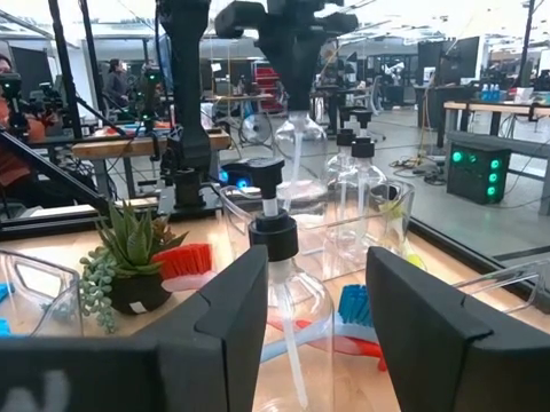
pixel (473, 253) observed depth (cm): 53.2
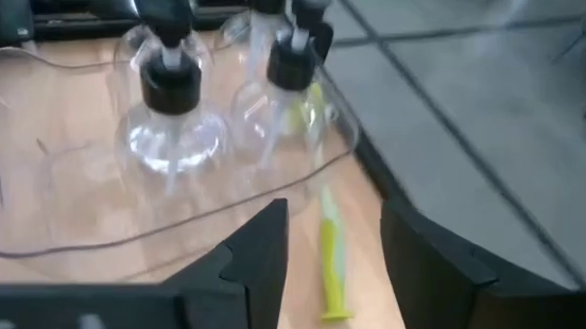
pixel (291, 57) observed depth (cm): 21.8
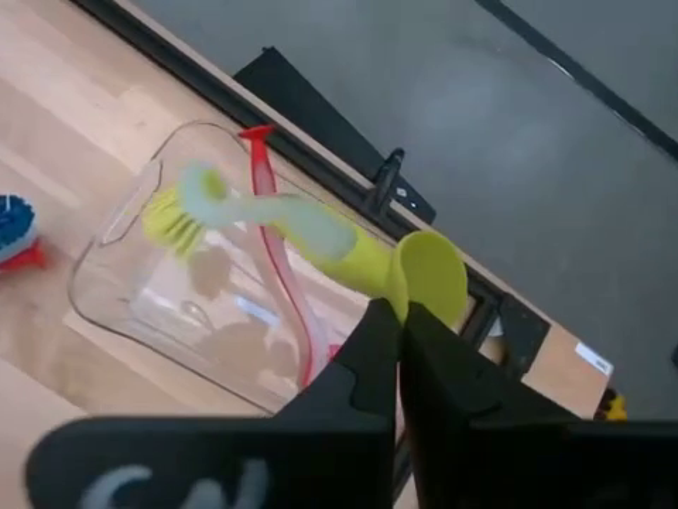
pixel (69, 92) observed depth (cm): 45.6
